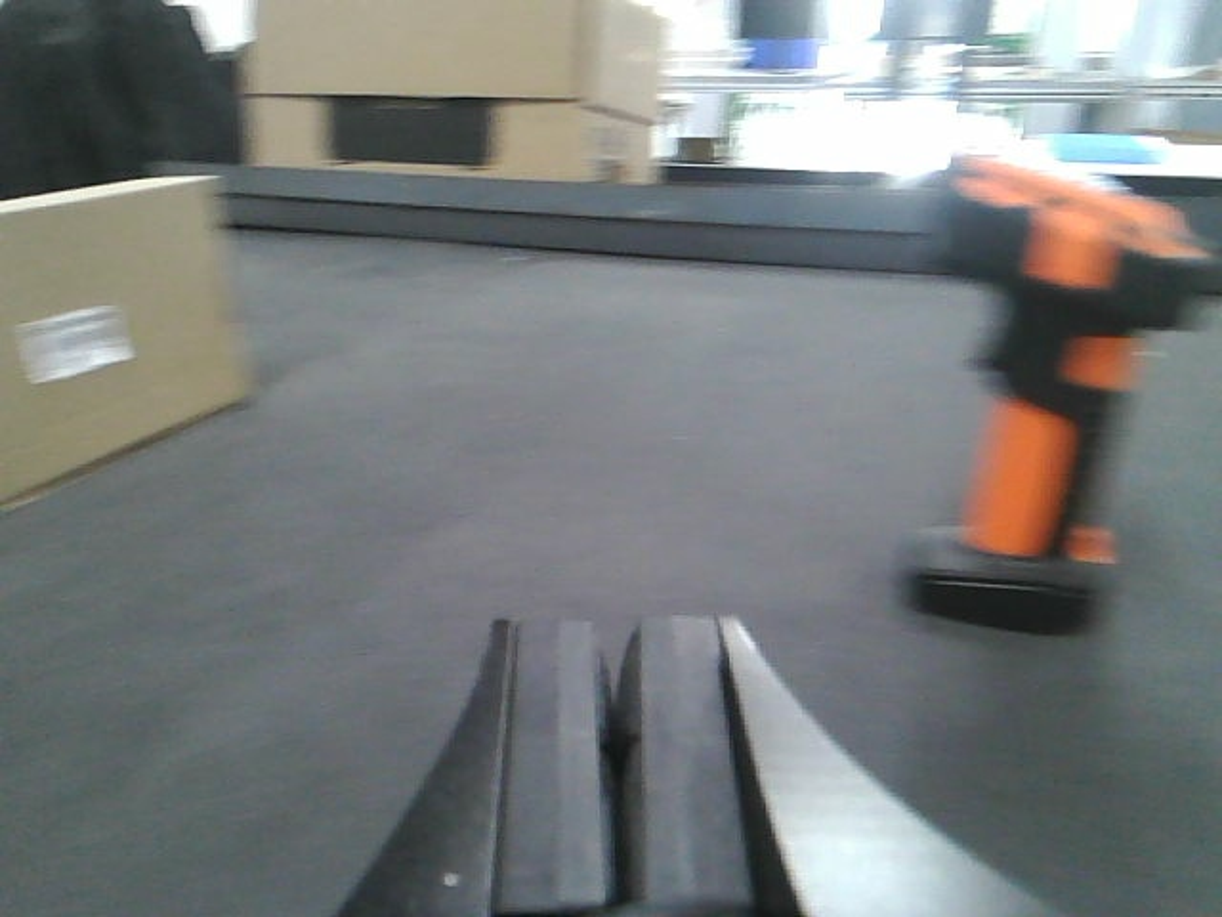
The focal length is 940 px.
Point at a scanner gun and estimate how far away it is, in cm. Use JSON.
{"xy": [1039, 383], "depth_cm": 36.4}
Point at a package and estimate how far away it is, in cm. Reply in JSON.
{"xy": [107, 337], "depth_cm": 53.9}
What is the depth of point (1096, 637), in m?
0.389
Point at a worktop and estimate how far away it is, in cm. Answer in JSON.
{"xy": [575, 438], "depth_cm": 59.8}
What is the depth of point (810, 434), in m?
0.604
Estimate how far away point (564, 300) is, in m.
0.930
